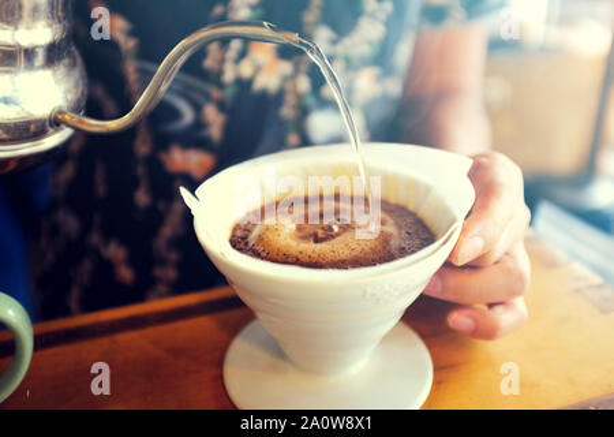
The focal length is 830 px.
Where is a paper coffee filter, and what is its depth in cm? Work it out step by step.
Position in the image: (384, 160)
Edge pixels: (190, 206), (468, 182)
Apparent size = sqrt((468 - 190)^2 + (206 - 182)^2) = 279 px
Physical size: about 12.4 cm
Distance = focal length * physical size / apparent size = 830 * 12.4 / 279 = 36.9 cm
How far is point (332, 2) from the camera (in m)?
0.494
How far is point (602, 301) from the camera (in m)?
0.398
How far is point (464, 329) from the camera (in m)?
0.379
